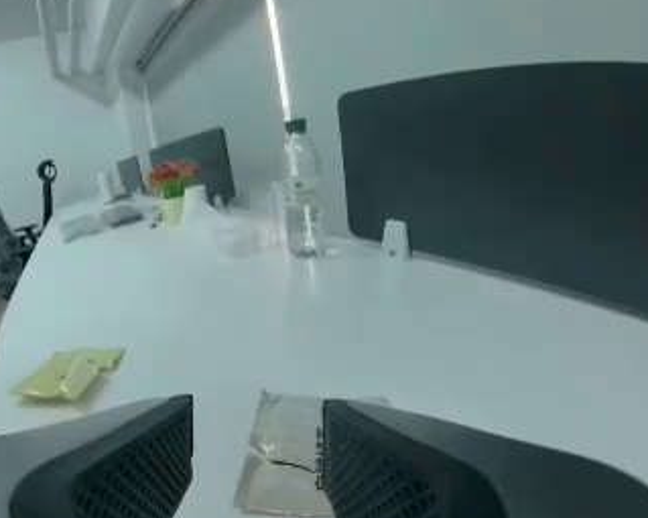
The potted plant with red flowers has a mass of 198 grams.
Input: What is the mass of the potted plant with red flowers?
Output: 198 grams
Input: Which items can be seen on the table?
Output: The table holds a clear bottle, a potted plant with red flowers, two packets, and several small items towards the far end.
Input: Along the viewing direction, how far away is the packet seen at (285,484)? Tell me briefly.
Output: Roughly 6.3 inches from the viewpoint.
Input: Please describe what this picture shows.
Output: The picture shows a long white table with dark divider panels, viewed from above a pair of black gripper fingers, with packets lying nearby and a bottle and flowers further back.
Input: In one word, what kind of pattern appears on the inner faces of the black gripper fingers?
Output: Grid
Input: How far off is pixel (421,372) from whoever took this picture? Answer in a sentence.
Output: I'd say 10.0 inches.
Input: Is pixel (19,88) in front of the yellow wrapper seen at (70,374), as seen from the camera? True or false?
Output: false
